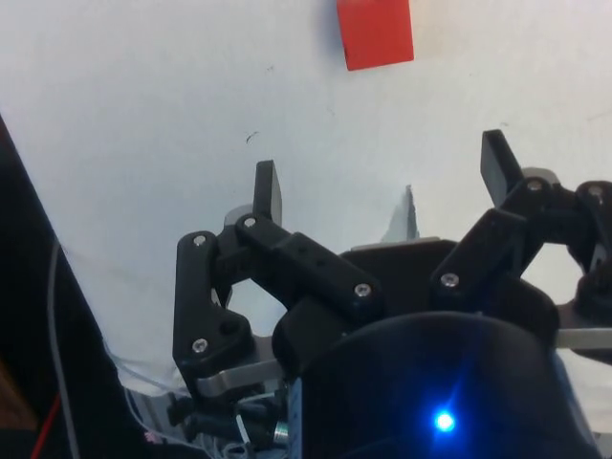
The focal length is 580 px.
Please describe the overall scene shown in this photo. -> The photo looks past a black robotic gripper with two open fingers towards a pale work surface. A brightly coloured block rests on the surface near the top of the view, and a light glows on the body of the gripper. Cables and darker areas are visible towards the lower left.
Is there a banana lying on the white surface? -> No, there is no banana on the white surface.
Can you tell how far point (x=393, y=152) is from the camera? Answer in centimetres. -> approximately 53.0 centimeters
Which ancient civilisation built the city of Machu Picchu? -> The Inca civilisation.
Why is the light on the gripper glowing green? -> The light is blue, not green.
